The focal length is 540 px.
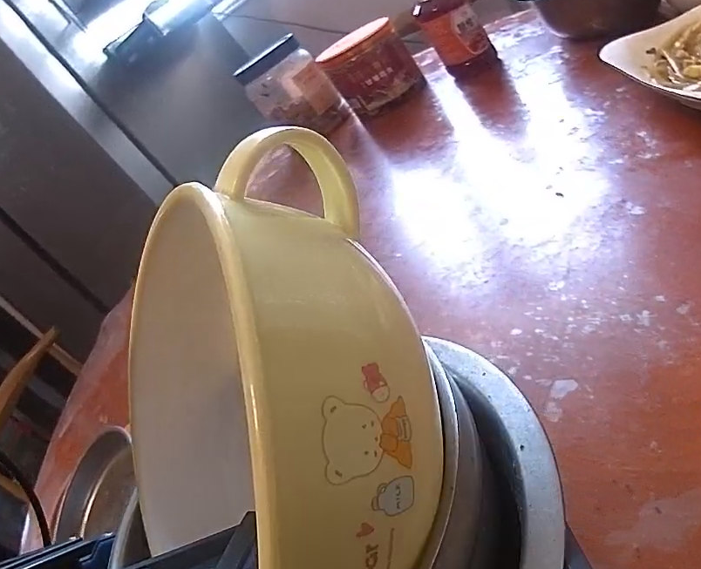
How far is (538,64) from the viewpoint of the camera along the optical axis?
19.19 inches

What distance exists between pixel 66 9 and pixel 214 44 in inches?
18.45

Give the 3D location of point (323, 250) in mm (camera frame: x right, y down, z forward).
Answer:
(-5, -7, 104)

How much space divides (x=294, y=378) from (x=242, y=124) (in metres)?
1.415

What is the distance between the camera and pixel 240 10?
1422 mm

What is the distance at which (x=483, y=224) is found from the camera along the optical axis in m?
0.339

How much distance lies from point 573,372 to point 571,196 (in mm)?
134

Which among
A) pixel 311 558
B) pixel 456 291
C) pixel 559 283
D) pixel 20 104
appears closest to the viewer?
pixel 311 558

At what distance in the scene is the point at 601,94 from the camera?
1.240ft

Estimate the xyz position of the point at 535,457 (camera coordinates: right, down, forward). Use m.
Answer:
(0.040, 0.037, 0.107)

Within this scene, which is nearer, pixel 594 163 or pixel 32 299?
pixel 594 163

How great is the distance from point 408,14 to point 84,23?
811mm

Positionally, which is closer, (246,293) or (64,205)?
(246,293)

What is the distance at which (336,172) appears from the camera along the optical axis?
12.9cm

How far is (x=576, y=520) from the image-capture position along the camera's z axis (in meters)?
0.169

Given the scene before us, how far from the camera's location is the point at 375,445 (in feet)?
0.287

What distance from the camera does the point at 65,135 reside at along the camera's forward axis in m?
1.008

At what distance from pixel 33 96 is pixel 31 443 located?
1.276 m

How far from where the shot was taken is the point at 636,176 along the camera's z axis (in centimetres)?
28.4

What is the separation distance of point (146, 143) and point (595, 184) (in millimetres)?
1042

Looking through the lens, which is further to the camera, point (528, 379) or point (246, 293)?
point (528, 379)

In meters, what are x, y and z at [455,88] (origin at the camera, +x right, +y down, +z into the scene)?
(0.108, -0.218, 0.555)

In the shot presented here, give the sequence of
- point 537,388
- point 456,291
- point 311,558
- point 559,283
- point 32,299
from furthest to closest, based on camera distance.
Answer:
1. point 32,299
2. point 456,291
3. point 559,283
4. point 537,388
5. point 311,558
